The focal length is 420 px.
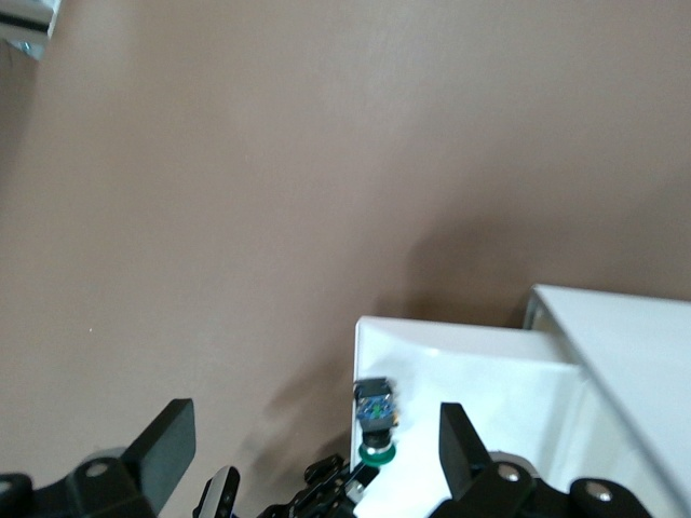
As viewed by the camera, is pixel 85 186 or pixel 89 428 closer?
pixel 85 186

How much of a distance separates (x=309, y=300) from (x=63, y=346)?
1.180ft

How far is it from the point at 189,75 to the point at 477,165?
0.30 meters

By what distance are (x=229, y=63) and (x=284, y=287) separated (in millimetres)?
243

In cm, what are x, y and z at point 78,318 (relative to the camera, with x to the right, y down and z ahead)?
(-35.5, 7.7, 54.5)

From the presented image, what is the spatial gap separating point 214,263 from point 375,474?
11.28 inches

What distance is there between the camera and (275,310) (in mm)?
498

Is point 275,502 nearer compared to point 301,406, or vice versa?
point 301,406

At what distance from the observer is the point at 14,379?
598mm

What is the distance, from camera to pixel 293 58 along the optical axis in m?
0.40

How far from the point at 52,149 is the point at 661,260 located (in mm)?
663

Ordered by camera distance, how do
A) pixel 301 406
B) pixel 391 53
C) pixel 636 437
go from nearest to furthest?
pixel 636 437 < pixel 391 53 < pixel 301 406

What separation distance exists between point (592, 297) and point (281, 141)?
0.35 m

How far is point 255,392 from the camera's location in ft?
1.78

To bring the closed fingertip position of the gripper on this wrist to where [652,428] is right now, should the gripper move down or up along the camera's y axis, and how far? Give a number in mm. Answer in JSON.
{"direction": "down", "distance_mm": 33}

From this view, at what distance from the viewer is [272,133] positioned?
42.8 centimetres

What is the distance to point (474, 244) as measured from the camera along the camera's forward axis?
43.7cm

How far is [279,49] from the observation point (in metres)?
0.40

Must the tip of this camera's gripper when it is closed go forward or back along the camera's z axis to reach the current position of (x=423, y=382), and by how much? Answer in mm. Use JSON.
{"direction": "forward", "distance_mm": 219}

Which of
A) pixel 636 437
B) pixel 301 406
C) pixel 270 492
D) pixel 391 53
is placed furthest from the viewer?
pixel 270 492

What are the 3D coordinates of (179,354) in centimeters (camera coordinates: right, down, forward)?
(-21.9, 12.2, 54.1)

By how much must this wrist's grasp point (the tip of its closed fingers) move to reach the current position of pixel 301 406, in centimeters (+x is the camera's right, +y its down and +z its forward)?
(-5.0, 12.9, 37.7)

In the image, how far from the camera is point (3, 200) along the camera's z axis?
0.50 metres

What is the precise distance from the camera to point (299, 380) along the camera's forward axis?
52.7 cm

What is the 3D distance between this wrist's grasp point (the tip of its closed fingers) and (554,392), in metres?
0.29

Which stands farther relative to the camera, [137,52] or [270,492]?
[270,492]

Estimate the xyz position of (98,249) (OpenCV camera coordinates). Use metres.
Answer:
(-0.304, -0.013, 0.505)
